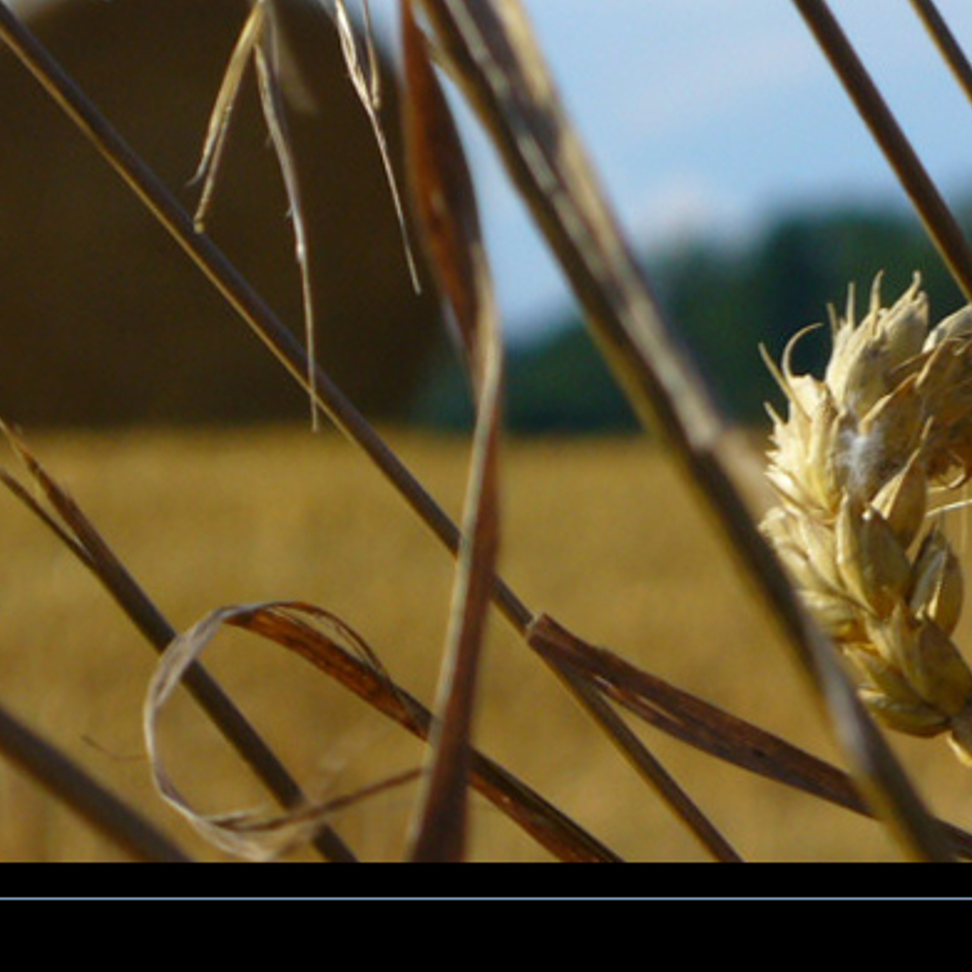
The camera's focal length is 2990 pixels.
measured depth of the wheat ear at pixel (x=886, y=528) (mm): 387
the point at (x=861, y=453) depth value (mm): 399
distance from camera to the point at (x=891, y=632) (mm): 390
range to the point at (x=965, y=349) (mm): 412
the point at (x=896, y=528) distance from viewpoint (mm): 391
